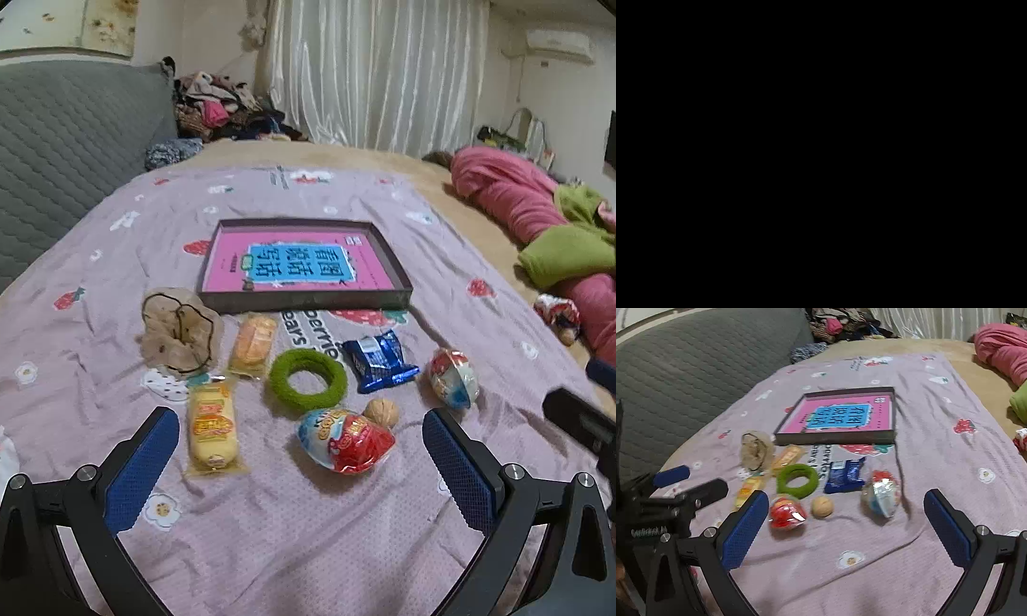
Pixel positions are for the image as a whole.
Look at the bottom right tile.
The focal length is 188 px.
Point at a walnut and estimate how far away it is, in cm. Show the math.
Position in the image: (822, 507)
Edges: (810, 507), (834, 507)
Apparent size = 834 - 810 = 24 px
Actual size: about 3.5 cm
Distance from the camera = focal length * actual size / apparent size = 188 * 3.5 / 24 = 27.4 cm
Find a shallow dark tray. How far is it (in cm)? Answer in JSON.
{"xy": [834, 439], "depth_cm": 42.6}
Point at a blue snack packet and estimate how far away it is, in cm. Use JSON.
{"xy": [845, 475], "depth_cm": 30.3}
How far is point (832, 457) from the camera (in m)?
0.389
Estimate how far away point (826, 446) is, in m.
0.431
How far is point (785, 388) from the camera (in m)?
0.771
